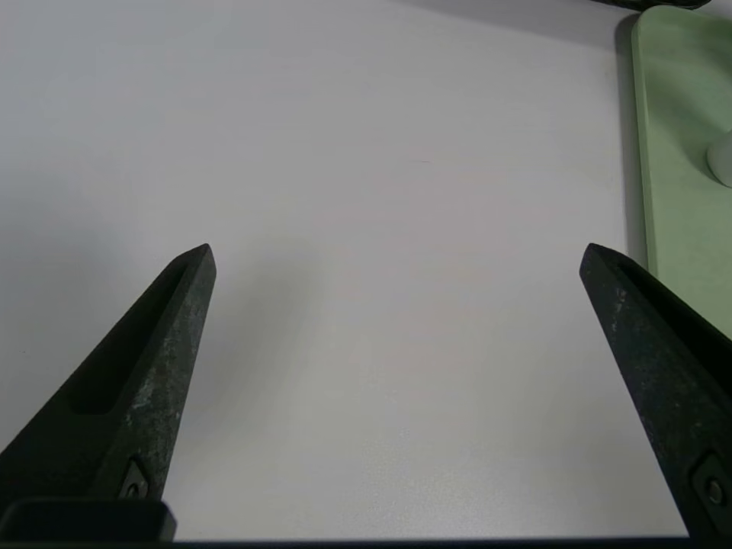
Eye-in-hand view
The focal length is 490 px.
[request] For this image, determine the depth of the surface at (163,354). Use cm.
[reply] 8.4 cm, roughly.
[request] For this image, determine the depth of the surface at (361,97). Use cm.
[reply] I'd estimate 31.9 cm.
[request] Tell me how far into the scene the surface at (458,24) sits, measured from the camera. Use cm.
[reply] The surface at (458,24) sits about 35.5 cm away.
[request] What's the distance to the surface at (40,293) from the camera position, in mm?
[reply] Depth: 246 mm.
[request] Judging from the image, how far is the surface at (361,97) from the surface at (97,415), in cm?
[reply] Approximately 28.6 cm.
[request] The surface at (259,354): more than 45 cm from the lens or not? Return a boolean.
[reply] false
